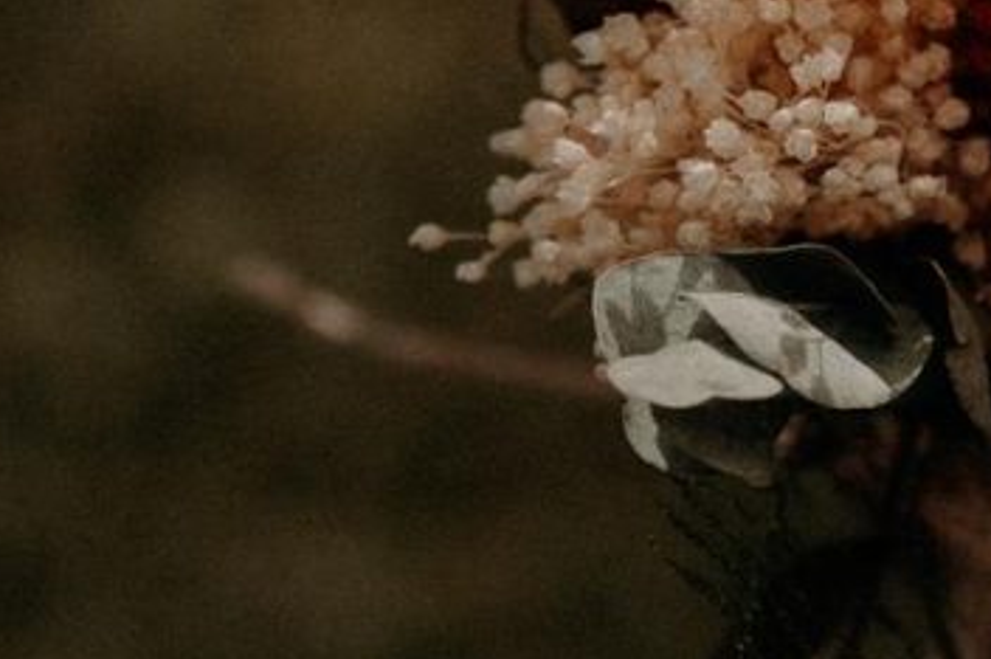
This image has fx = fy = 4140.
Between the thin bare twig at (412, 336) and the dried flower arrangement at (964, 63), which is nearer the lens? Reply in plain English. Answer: From the camera's viewpoint, the closer of the dried flower arrangement at (964, 63) and the thin bare twig at (412, 336) is the dried flower arrangement.
